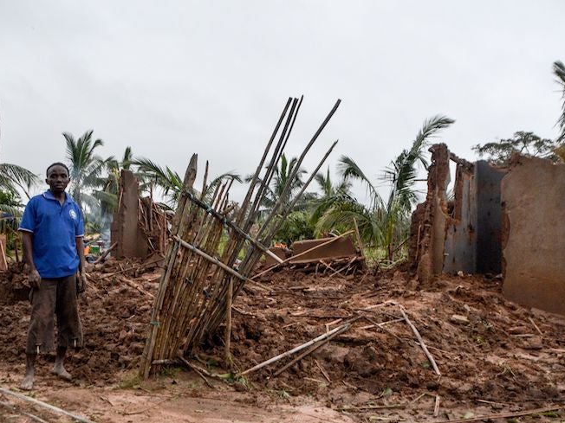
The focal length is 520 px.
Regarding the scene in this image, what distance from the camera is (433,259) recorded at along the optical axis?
7.83 m

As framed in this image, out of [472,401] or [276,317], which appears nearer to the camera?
[472,401]

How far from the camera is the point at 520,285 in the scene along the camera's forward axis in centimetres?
712

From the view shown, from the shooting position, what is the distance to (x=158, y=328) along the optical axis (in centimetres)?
389

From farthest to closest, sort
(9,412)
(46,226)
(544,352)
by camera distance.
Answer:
(544,352)
(46,226)
(9,412)

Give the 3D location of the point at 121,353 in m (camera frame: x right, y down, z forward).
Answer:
(-1.35, 1.19, 4.33)

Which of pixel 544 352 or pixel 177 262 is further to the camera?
pixel 544 352

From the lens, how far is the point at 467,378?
4436 mm

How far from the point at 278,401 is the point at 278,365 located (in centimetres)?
66

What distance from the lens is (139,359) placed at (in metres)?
4.13

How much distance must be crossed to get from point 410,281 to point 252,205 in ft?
14.1

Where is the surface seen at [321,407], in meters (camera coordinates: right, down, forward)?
(0.27, 1.38, 3.69)

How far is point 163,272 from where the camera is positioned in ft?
12.8

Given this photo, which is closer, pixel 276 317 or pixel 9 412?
pixel 9 412

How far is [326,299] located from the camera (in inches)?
287

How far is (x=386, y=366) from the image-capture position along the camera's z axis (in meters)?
4.54

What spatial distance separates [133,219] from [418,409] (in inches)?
305

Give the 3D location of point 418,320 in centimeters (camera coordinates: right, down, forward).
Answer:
(141, 114, 552)

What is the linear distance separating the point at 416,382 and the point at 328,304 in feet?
7.97

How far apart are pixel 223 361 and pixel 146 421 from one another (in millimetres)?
1251

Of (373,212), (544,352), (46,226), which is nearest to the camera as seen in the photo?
(46,226)

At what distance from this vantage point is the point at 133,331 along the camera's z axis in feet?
15.4

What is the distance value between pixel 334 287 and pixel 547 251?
319 cm
